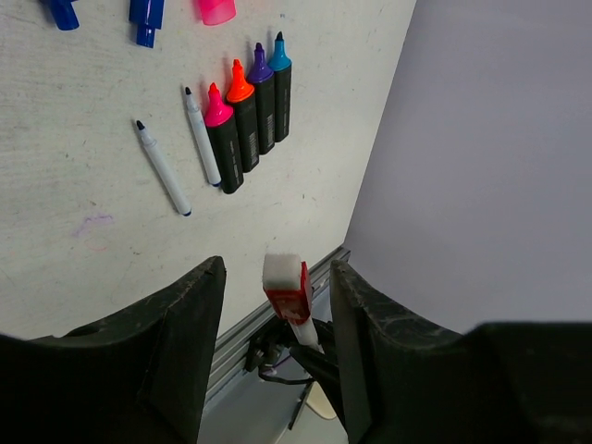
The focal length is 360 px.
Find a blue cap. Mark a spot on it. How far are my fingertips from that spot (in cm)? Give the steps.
Where the fingertips would meet: pixel (276, 266), depth ≈ 14.9 cm
Blue cap: pixel (144, 18), depth ≈ 18.8 cm
Ahead = object depth − fingertip depth = 18.8 − 14.9 = 3.9 cm
Right of the fingertips ≈ -7.0 cm
Down from the fingertips ≈ -12.5 cm
Straight-line distance = √(ahead² + right² + down²) = √(3.9² + (-7.0)² + (-12.5)²) = 14.8 cm
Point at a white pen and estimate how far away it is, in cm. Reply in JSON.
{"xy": [167, 175], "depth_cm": 24.9}
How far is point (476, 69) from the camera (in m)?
0.629
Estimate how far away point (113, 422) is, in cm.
6.4
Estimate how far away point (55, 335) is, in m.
0.225
